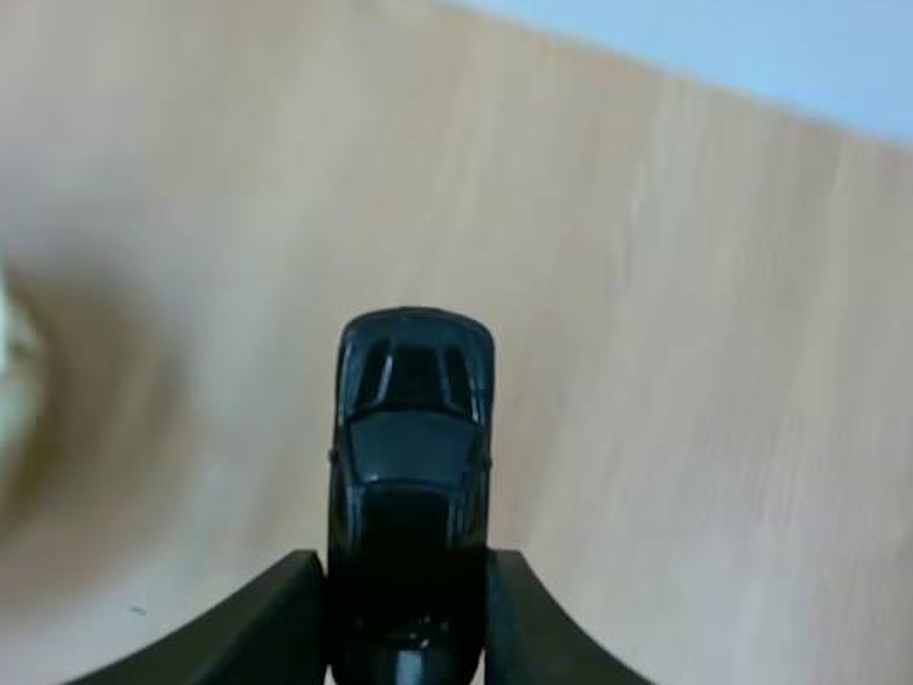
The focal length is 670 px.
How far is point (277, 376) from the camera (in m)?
0.244
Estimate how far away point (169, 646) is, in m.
0.081
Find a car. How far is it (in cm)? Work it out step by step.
Location: (416, 367)
Edge pixels: (328, 505), (486, 512)
Apparent span = √((486 − 328)² + (512 − 505)²) = 158 px
Physical span ≈ 2.6 cm
Depth = focal length × physical span / apparent span = 670 × 2.6 / 158 = 11.0 cm
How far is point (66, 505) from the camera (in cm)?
23.1
